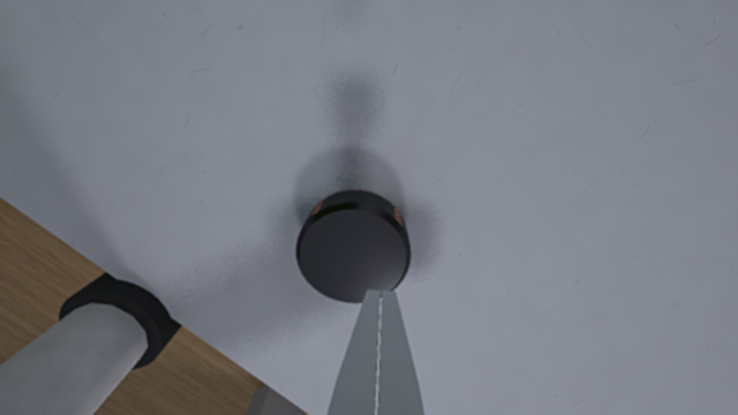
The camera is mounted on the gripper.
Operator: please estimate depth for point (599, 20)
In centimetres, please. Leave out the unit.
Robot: 20.3
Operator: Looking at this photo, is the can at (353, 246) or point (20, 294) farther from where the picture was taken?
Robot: point (20, 294)
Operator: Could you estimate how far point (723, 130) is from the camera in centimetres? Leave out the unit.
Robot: 22.5
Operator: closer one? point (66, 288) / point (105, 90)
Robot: point (105, 90)
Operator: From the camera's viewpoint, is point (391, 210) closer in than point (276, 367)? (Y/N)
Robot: Y.
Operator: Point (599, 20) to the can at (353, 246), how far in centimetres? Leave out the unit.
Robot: 21.7
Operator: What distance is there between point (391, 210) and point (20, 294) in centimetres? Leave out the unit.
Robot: 191.4
